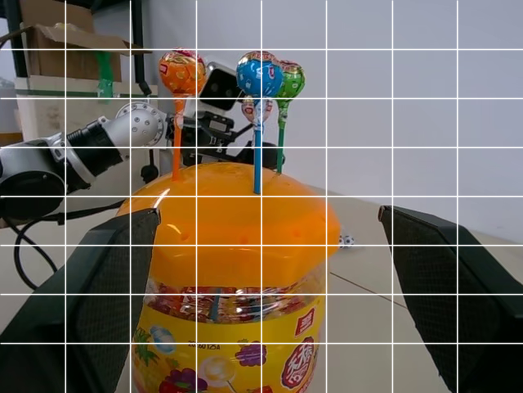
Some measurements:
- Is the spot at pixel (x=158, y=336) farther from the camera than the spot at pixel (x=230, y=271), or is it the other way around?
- the spot at pixel (x=158, y=336)
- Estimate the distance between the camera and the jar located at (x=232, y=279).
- approximately 16.6cm
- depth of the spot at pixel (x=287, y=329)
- approximately 19.5cm
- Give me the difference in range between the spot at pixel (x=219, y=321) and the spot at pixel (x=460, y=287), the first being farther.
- approximately 11.6cm
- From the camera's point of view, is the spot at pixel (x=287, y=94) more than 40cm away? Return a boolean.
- false
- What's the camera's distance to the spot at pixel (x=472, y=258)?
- approximately 6.6cm
